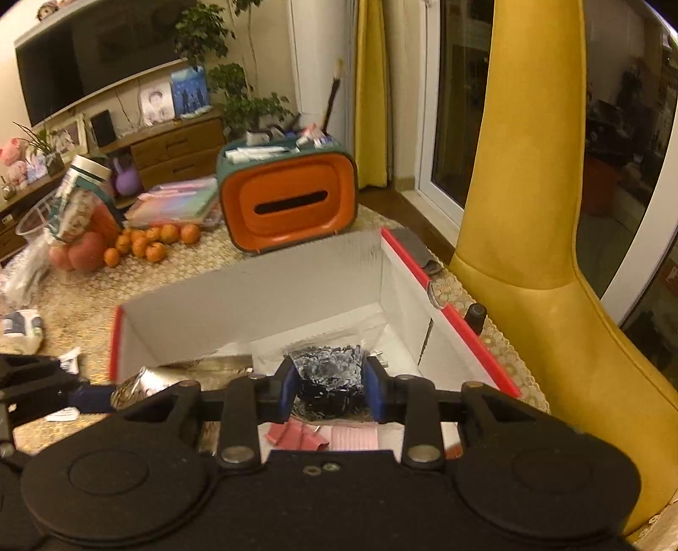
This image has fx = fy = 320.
The 3D distance between the spot at (231, 54) and the jar at (79, 198) comes to 53.5 inches.
Of the yellow chair at (542, 253) and the jar at (79, 198), nearest the camera position is the yellow chair.
Of the spot at (168, 324) and the spot at (204, 103), the camera is closer to the spot at (168, 324).
Looking through the camera, the spot at (192, 349) is about 12.6 inches away.
When the spot at (430, 201) and the spot at (520, 221) are compared by camera distance, the farther is the spot at (430, 201).
